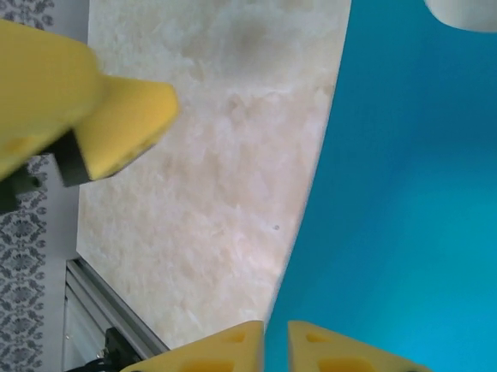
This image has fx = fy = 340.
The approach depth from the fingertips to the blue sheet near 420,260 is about 0.081 m.
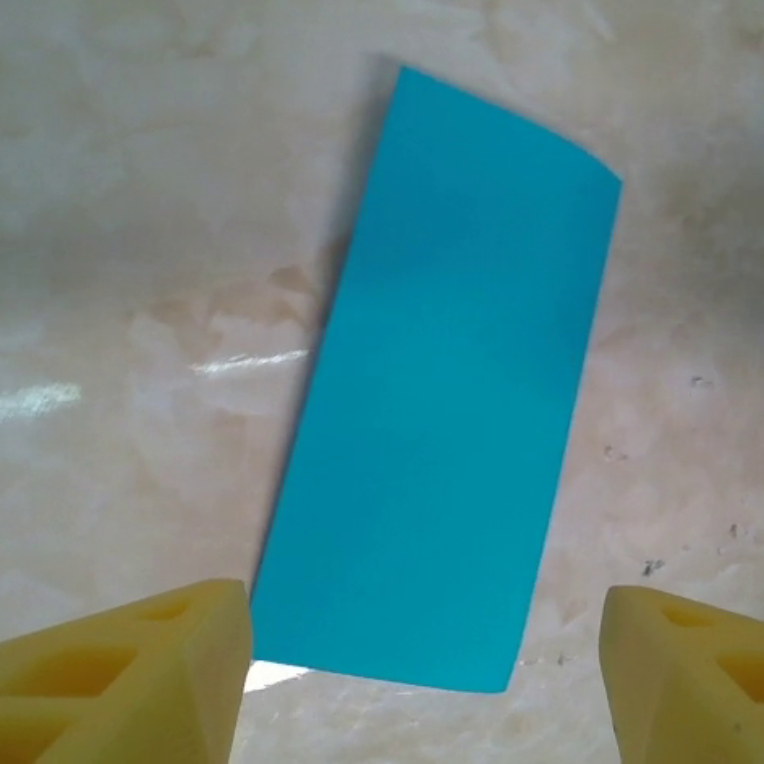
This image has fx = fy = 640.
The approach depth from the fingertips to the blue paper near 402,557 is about 0.098 m.
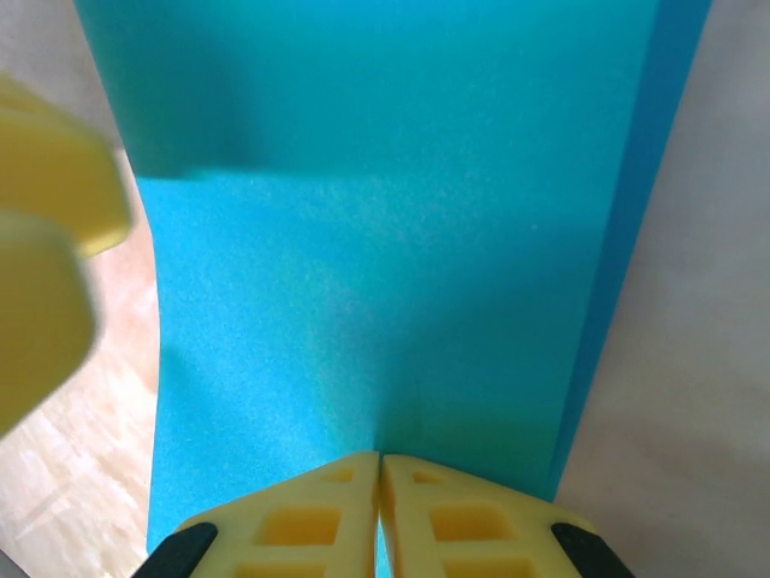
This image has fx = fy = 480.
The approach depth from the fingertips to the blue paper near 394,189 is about 0.007 m.
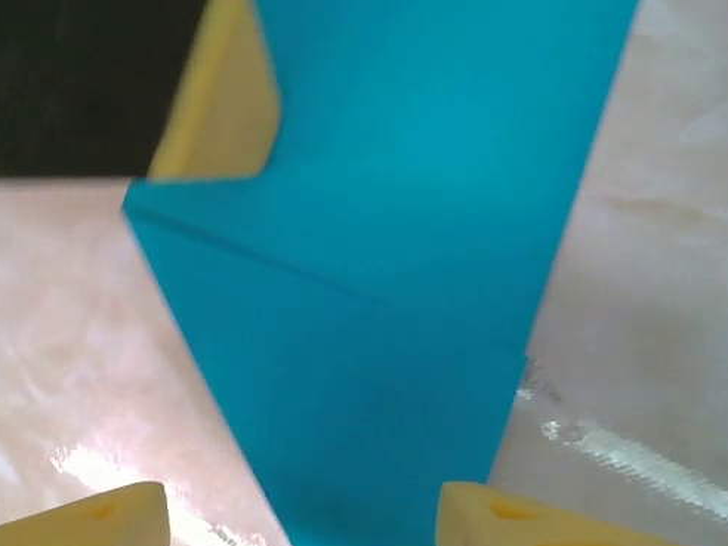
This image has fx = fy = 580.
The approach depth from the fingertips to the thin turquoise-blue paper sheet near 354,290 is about 0.062 m.
